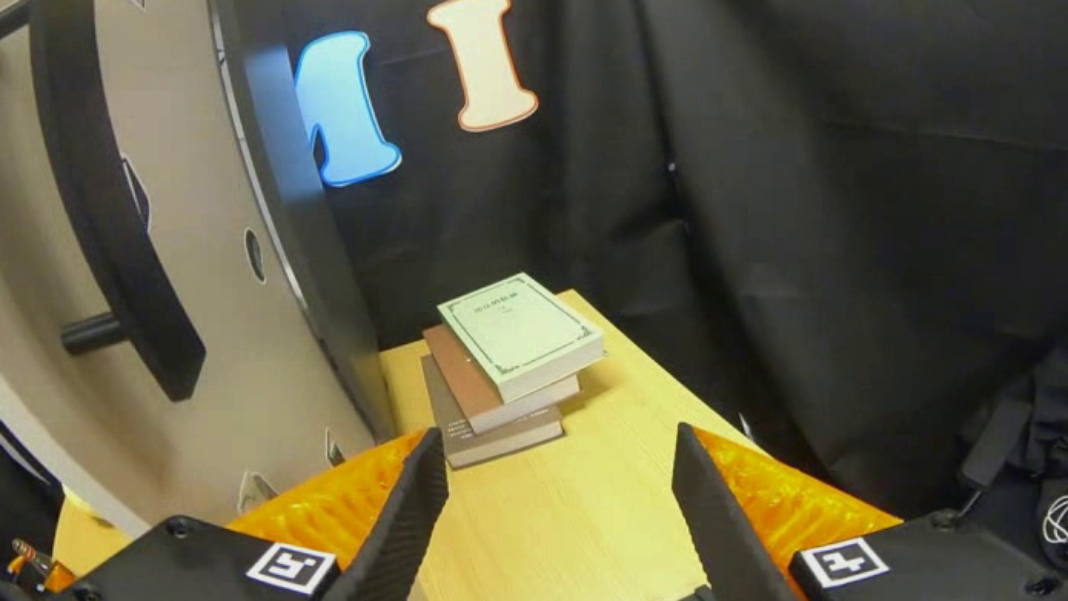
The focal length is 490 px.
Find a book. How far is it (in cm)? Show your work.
Location: (527, 338)
Edges: (470, 355), (571, 309)
Span in the image = √((571 − 470)² + (355 − 309)²) = 111 px
Physical span ≈ 16.5 cm
Distance = focal length × physical span ÷ span in the image = 490 × 16.5 ÷ 111 = 72.8 cm
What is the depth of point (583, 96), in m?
0.943
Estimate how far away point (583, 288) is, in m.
1.097
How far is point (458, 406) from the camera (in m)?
0.662
